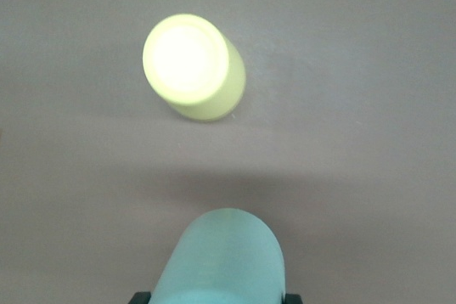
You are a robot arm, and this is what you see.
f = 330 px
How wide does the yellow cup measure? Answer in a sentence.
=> Side to side, the width of the yellow cup is about 56 millimeters.
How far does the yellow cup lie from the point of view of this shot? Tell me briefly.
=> The camera depth at the yellow cup is 209 millimeters.
